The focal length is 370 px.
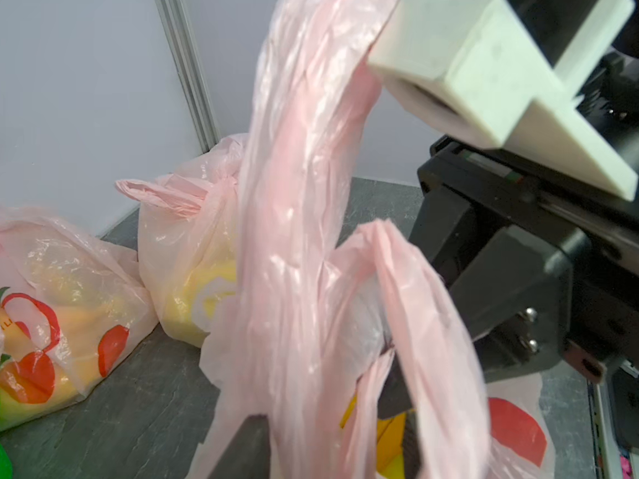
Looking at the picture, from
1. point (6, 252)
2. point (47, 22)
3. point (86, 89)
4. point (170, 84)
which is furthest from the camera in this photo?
point (170, 84)

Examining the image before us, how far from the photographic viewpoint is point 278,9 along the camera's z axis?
0.096m

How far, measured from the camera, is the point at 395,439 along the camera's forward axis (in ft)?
0.833

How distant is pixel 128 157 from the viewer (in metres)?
0.699

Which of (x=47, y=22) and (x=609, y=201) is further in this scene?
(x=47, y=22)

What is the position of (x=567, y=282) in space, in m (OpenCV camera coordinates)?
(0.076, 0.012, 0.112)

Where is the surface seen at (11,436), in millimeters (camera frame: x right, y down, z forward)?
(-315, 188, 396)

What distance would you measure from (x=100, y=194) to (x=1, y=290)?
1.050 feet

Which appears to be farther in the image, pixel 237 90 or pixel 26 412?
pixel 237 90

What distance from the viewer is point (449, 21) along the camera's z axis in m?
0.072

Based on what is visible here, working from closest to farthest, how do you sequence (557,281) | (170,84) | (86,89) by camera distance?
(557,281) < (86,89) < (170,84)

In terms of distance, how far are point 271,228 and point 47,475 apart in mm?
421

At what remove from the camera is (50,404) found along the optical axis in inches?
14.90

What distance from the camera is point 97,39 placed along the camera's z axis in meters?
0.607

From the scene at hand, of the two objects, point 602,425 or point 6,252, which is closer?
point 602,425

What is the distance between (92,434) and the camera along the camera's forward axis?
389 millimetres

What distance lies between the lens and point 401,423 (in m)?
0.257

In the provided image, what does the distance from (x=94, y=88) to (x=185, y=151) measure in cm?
22.5

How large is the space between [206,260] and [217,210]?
0.171ft

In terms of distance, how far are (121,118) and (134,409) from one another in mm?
487

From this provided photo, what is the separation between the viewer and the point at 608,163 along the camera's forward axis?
0.101 meters

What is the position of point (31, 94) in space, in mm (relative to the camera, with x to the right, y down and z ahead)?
(-415, -198, 540)
